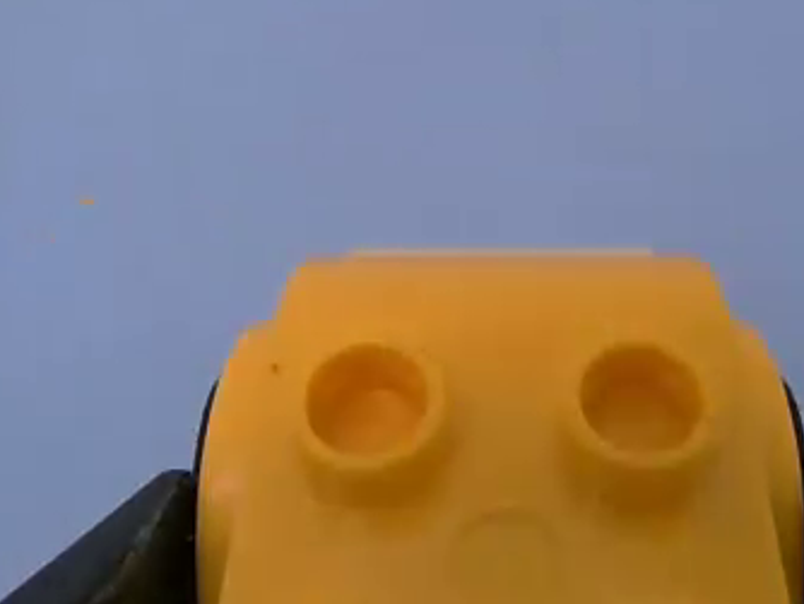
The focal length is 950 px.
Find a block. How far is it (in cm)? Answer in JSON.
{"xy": [504, 554], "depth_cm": 7.5}
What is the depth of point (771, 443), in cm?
8.5
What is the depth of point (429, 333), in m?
0.086
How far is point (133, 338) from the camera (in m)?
0.157
